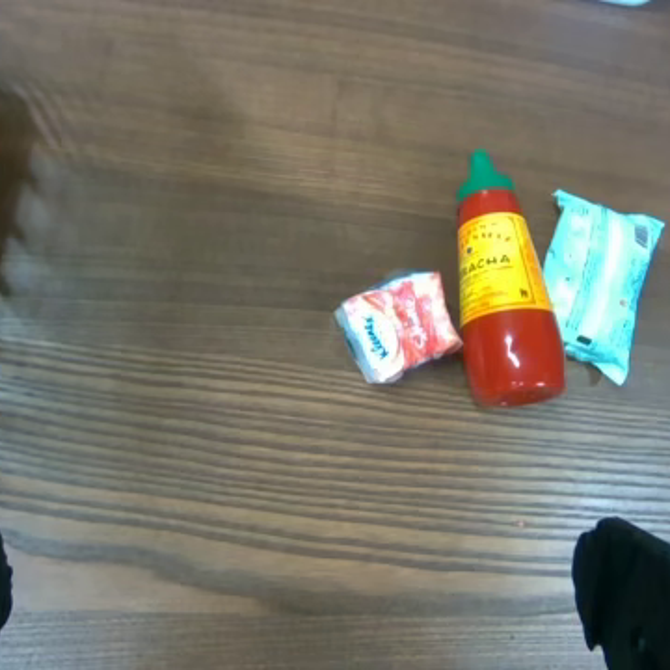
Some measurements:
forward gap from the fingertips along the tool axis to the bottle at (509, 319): 0.262 m
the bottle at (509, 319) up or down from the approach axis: down
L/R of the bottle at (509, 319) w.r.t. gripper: right
